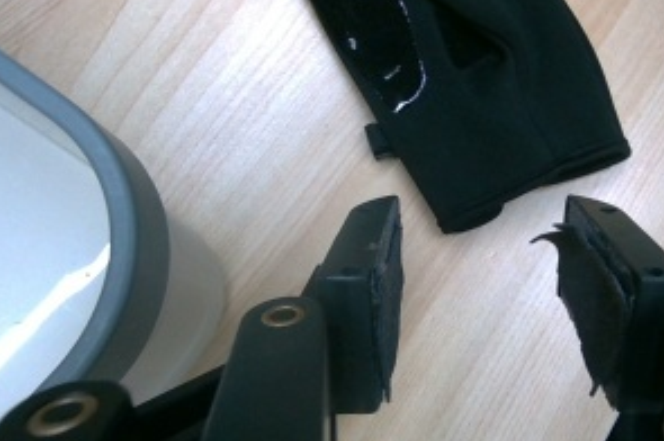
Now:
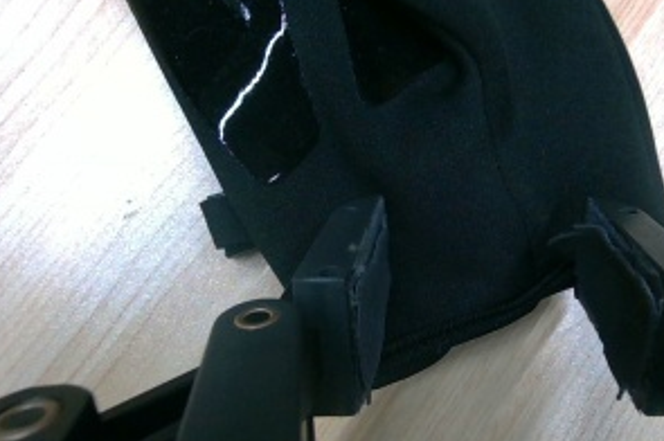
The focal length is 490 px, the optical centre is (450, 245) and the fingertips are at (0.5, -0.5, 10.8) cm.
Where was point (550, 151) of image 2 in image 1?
[558, 101]
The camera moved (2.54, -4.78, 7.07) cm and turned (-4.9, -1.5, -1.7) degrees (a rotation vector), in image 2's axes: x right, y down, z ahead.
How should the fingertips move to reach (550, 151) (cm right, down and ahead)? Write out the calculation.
In image 1: (558, 101)
Lens distortion: small
Without the rotation = (558, 101) rotated by (4.9, 1.5, 1.7) degrees = (580, 57)
Disparity in y = 57 - 151 = -94 px
Pixels from centre = 57 - 245 = -188 px
Depth = (focal length × move down - pixels from centre × move ahead) / disparity = (490 × (-4.78) - (-188) × 7.07) / (-94) = (-2342.2 - (-1329.16)) / (-94) = -1013.04 / (-94) = 10.8 cm
Right of the camera = (x - centre x) × depth / focal length = (550 - 450) × 10.8 / 490 = 2.2 cm
Down from the camera = (y - centre y) × depth / focal length = (151 - 245) × 10.8 / 490 = -2.1 cm
From the fingertips = (right, down, depth) - fingertips = (2.2, -2.1, 10.8) - (0.5, -0.5, 10.8) = (1.7, -1.6, 0.0) cm
Would the fingertips close on that exact spot? maybe
